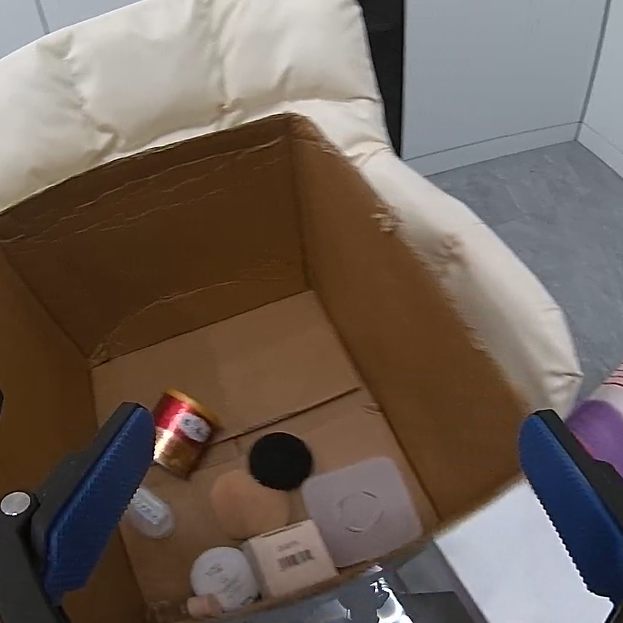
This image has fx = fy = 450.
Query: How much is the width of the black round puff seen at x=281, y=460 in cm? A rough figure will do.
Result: approximately 5 centimeters
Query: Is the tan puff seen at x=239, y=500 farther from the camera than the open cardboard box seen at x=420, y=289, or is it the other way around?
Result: the tan puff
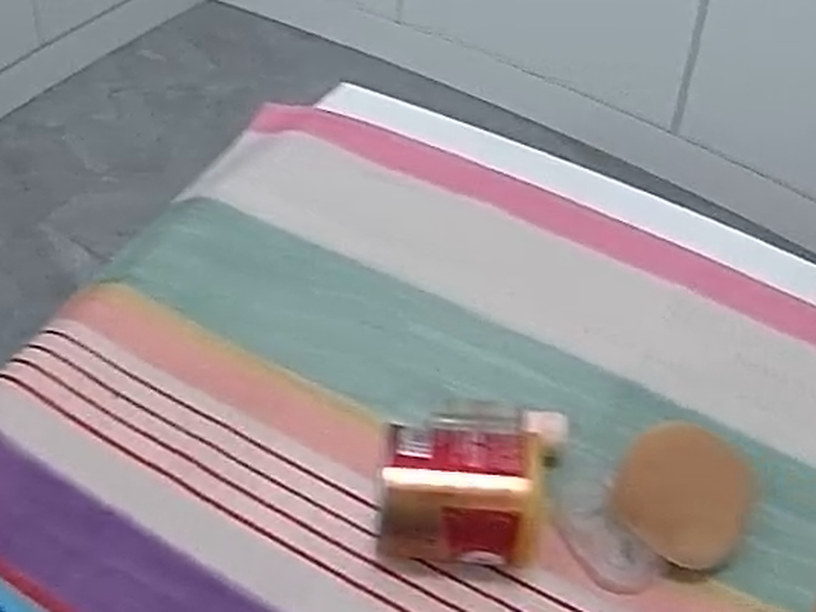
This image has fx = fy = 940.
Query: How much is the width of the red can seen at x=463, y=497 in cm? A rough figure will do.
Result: approximately 6 centimeters
